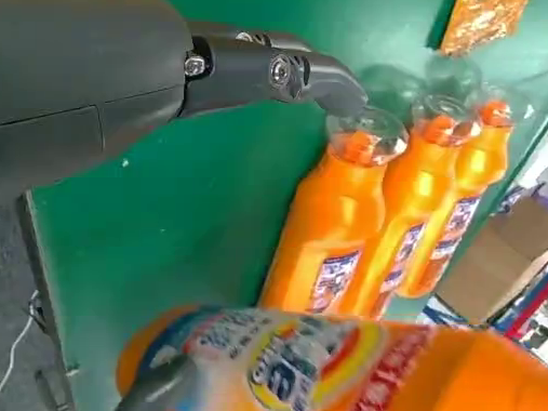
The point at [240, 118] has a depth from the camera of 0.295 m.
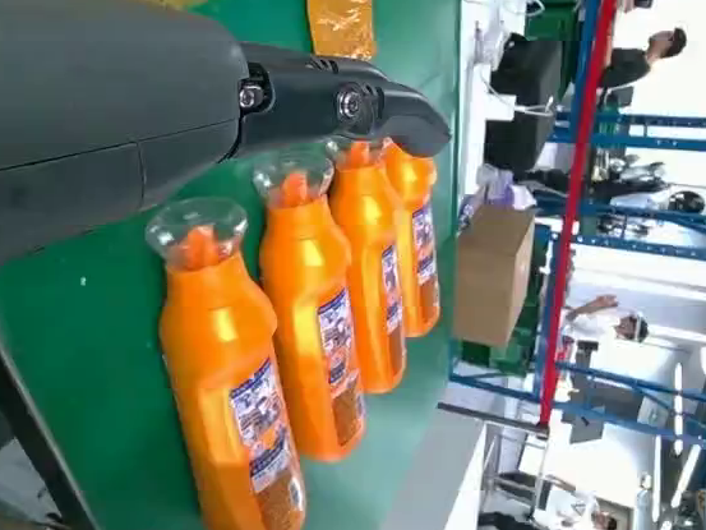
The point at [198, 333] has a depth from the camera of 0.330 m.
